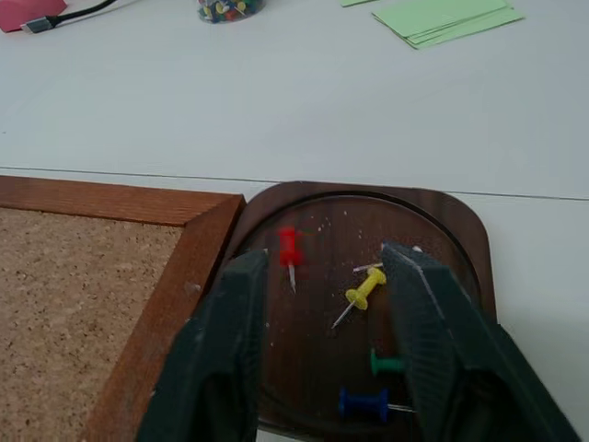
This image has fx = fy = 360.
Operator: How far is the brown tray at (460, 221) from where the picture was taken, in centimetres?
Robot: 13.3 centimetres
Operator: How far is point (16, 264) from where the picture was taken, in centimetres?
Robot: 14.8 centimetres
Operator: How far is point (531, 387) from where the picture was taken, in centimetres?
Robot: 5.7 centimetres
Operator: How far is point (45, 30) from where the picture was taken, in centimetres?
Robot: 37.1 centimetres
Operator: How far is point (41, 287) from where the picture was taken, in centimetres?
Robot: 13.9 centimetres
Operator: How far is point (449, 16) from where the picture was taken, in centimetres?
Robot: 25.8 centimetres
